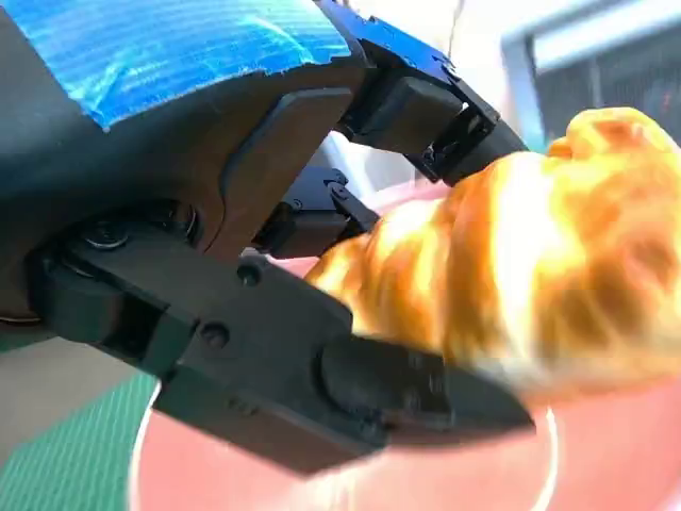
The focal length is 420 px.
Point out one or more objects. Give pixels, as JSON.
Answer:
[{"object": "bread", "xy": [553, 266]}, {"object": "pink bowl", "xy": [596, 459]}]

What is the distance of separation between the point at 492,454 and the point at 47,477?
1.101ft

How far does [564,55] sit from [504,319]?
969mm

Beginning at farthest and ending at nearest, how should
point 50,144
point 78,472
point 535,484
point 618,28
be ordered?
point 618,28 > point 78,472 > point 535,484 > point 50,144

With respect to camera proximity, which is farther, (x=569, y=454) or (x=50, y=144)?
(x=569, y=454)

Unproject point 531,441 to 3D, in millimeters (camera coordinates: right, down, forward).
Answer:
(84, 80, 180)

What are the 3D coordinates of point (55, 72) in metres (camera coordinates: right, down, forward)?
(-0.034, -0.022, 0.050)

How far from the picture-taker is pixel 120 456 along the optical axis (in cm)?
30.0

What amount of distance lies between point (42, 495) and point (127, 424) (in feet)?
0.23

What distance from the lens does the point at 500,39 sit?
0.88m

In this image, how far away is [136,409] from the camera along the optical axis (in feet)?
1.12

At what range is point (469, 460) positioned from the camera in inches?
7.28

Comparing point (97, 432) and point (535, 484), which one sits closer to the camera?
point (535, 484)

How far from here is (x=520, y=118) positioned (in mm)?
1085

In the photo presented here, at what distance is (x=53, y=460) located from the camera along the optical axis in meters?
0.34

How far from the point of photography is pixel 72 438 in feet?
1.15

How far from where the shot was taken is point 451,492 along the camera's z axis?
0.582ft

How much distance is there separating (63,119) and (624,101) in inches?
49.90
